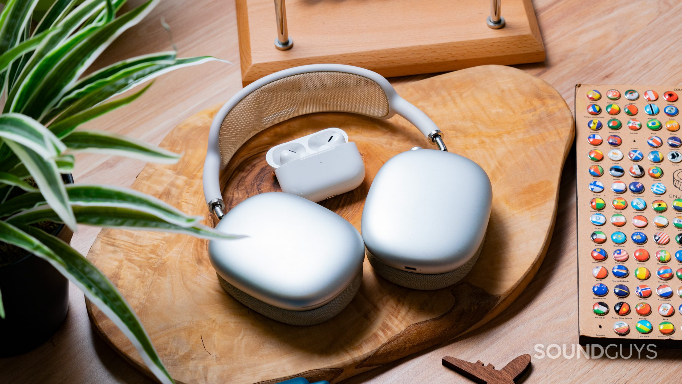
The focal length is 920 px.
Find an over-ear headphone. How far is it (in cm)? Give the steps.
Location: (318, 236)
Opposite edges: (205, 193), (487, 216)
Size in the image = √((487 - 205)² + (216 - 193)²) = 283 px
Real size ≈ 19.0 cm
Distance = focal length · real size / size in the image = 920 · 19.0 / 283 = 61.8 cm
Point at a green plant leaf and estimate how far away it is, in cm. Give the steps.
Location: (118, 221)
Opposite edges: (5, 203), (240, 236)
Size in the image = √((240 - 5)² + (236 - 203)²) = 237 px
Real size ≈ 13.1 cm
Distance = focal length · real size / size in the image = 920 · 13.1 / 237 = 50.9 cm
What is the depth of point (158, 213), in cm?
49.4
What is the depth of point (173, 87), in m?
0.805
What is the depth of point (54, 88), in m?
0.533
